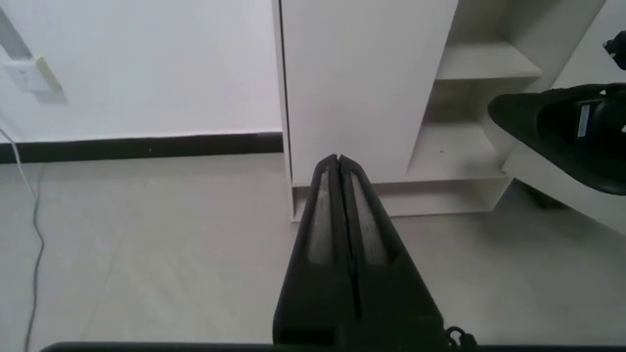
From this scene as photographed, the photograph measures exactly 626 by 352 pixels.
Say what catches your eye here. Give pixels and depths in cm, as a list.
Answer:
- black slippers [568, 123]: 38.9 cm

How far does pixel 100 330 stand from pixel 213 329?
0.241 m

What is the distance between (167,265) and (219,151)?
370 mm

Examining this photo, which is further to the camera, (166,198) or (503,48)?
(166,198)

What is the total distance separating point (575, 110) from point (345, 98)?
0.333 m

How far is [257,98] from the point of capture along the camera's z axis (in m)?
0.879

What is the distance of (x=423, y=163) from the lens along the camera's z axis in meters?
0.786

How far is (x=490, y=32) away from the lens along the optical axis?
764 millimetres

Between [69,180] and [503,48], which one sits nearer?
[503,48]

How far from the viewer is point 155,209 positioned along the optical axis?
867 millimetres

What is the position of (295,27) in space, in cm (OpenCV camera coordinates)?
(-2.1, -23.1, 48.1)

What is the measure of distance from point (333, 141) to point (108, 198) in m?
0.674

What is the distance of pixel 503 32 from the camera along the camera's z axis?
0.747 m

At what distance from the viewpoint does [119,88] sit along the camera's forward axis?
829 mm

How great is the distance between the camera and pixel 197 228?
0.832 meters

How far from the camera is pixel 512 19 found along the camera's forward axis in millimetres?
716

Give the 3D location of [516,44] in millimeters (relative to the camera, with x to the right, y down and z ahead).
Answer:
(471, -305, 704)

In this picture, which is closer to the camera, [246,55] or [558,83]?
[558,83]
